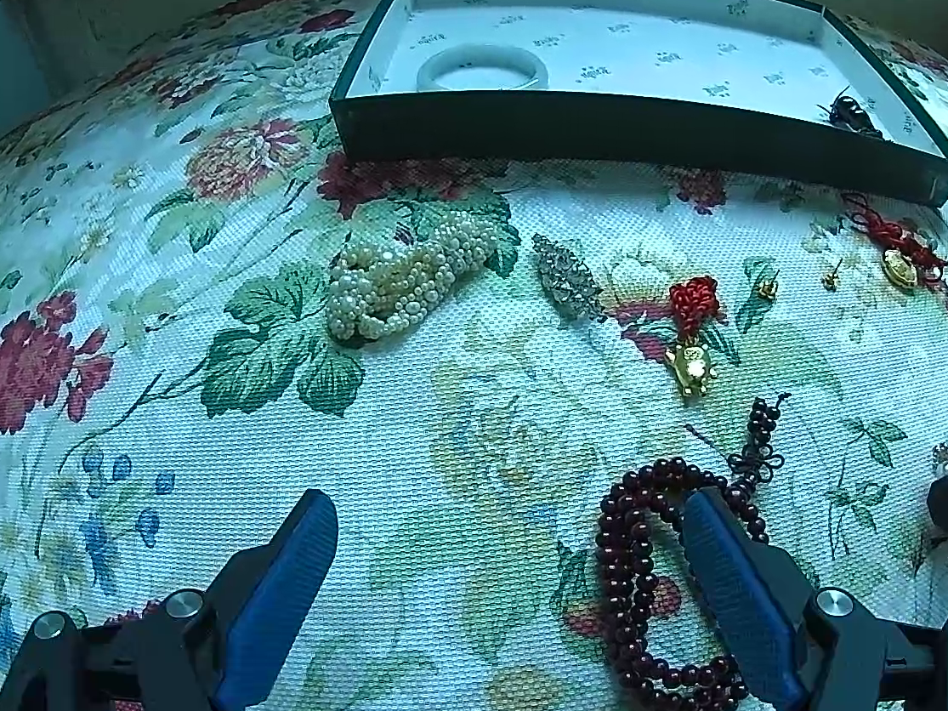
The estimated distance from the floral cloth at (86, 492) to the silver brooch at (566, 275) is 0.194 metres.
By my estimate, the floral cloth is 0.141 metres from the camera.
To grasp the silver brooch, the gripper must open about 0.018 metres.
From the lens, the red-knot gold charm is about 0.168 metres away.
